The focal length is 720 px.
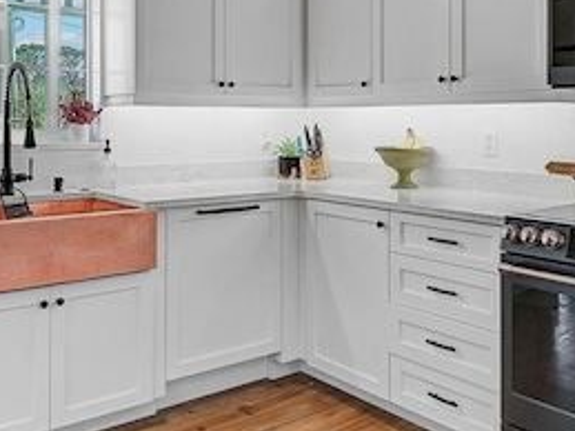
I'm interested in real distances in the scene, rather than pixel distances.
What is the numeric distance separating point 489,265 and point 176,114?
184cm

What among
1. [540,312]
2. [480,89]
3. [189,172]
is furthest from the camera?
[189,172]

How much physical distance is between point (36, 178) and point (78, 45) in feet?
2.42

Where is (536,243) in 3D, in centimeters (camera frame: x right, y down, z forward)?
(83, 8, 249)

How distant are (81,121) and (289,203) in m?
1.09

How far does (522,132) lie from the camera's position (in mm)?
3266

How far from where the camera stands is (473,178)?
11.4 ft

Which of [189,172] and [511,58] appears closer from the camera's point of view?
[511,58]

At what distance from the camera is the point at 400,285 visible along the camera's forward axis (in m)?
3.08

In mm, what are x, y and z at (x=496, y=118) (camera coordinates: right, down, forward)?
(972, -463, 3373)

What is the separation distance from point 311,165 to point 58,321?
1.71 m

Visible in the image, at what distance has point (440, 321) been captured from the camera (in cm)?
294

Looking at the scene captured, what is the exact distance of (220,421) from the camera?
3219mm

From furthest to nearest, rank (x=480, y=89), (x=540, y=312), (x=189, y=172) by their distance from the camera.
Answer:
(x=189, y=172)
(x=480, y=89)
(x=540, y=312)

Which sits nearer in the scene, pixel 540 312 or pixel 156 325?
pixel 540 312

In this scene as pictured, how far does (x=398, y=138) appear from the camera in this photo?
384 centimetres

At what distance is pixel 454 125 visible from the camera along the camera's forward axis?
356cm

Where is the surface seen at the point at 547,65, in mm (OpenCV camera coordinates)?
(1008, -591, 2786)

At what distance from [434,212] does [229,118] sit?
60.8 inches

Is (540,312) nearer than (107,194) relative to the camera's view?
Yes

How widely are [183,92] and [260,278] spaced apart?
97cm

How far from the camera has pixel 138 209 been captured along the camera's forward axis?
3038 millimetres

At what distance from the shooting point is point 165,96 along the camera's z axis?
11.2 ft
